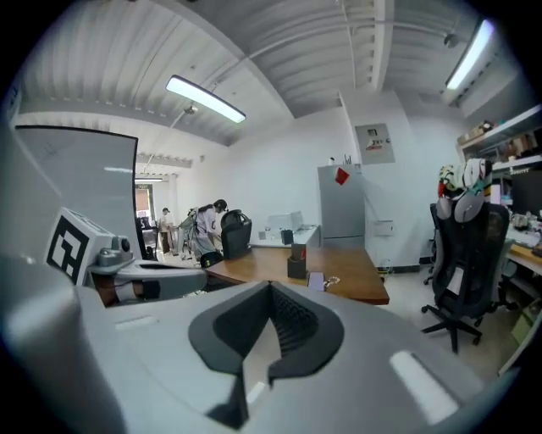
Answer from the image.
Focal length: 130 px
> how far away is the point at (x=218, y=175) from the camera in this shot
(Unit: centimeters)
292 cm
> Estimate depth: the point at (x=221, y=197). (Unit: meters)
2.93 m
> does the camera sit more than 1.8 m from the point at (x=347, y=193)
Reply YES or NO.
NO
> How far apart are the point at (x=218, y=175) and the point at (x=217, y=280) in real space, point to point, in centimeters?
261 cm
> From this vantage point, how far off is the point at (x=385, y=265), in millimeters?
1460 mm
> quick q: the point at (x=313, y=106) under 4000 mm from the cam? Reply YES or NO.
YES
